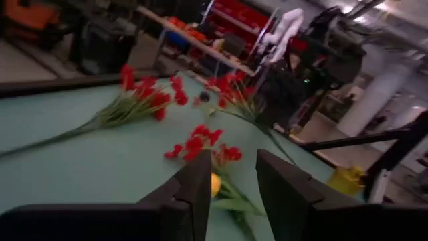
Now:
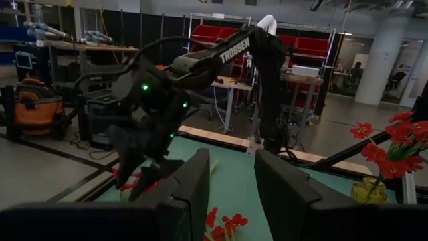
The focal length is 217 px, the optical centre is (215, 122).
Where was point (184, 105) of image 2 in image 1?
moved
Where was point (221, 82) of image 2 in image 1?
[227, 59]
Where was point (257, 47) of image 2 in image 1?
moved
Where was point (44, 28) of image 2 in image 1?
out of view
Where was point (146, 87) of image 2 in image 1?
moved
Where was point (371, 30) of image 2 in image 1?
[377, 69]
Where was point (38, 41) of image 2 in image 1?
out of view
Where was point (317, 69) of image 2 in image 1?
hidden
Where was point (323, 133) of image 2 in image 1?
hidden
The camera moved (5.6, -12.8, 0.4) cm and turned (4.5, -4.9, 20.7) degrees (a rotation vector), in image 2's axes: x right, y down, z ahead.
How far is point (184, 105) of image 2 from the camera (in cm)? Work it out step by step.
In image 1: it moved, so can't triangulate
Estimated depth ≈ 37.5 cm
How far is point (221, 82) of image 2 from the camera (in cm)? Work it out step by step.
In image 1: (227, 59)
Lens distortion: small
Without the rotation = (227, 59) rotated by (-4.5, 4.9, -20.7) degrees = (225, 73)
Shift in y = 73 - 82 = -9 px, too small to triangulate
Estimated depth ≈ 318.8 cm
